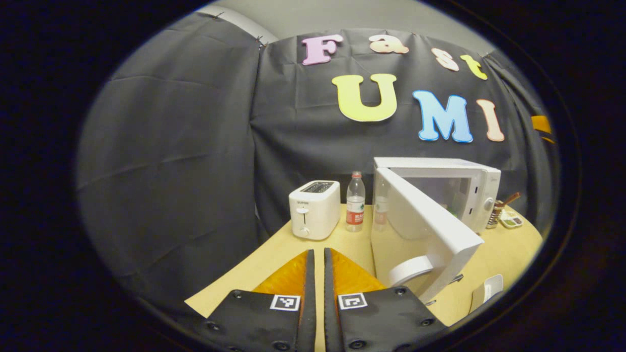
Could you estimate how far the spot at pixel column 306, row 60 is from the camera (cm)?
approximately 78.6 centimeters
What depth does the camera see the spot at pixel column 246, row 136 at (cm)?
approximately 80.8 centimeters
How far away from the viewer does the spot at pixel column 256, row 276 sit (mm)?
approximately 321 millimeters
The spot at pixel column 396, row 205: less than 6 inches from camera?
no
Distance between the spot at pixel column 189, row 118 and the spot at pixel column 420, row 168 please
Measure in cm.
approximately 86.0 centimeters
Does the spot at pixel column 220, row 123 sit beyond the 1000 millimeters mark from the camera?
no
